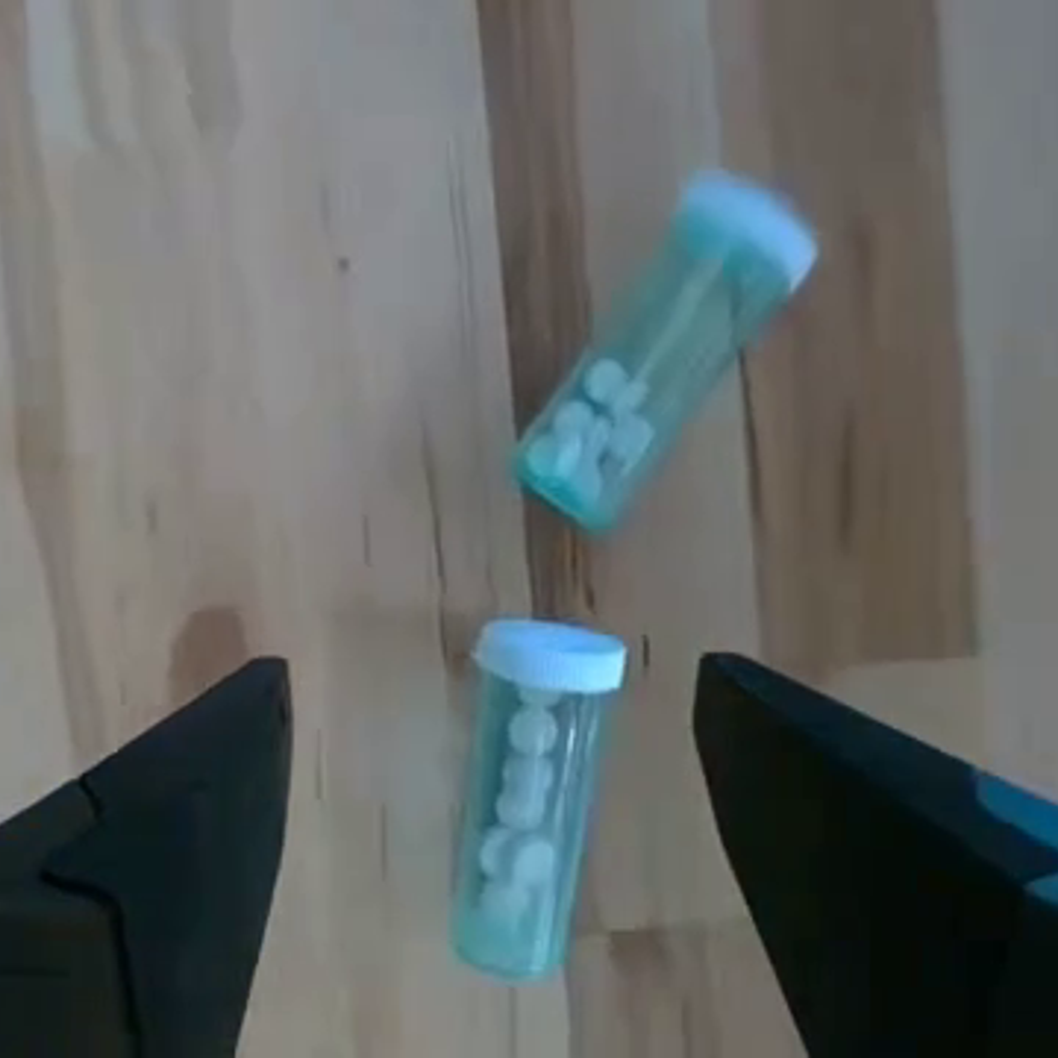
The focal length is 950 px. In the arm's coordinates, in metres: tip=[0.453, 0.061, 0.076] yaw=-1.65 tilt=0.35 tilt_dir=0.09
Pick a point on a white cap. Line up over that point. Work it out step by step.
White cap: at (548, 656)
Spot straight below the gripper: (496, 621)
Error right in the image ≈ 0.010 m
Error up in the image ≈ -0.006 m
Image right, in the arm's axes = (cos(yaw), sin(yaw)) = (cos(-1.65), sin(-1.65)) = (-0.079, -0.997)
Image up, in the arm's axes = (-sin(yaw), cos(yaw)) = (0.997, -0.079)
Move = error right · image right + error up · image up = 0.010 · (-0.079, -0.997) + (-0.006) · (0.997, -0.079) = (-0.007, -0.009) m
Goal = tip + move = (0.453, 0.061) + (-0.007, -0.009) = (0.446, 0.052) m
Distance to move = √((-0.007)² + (-0.009)²) = 0.011 m
Already lined up (within 0.02 m)? 0.011 < 0.02, so yes
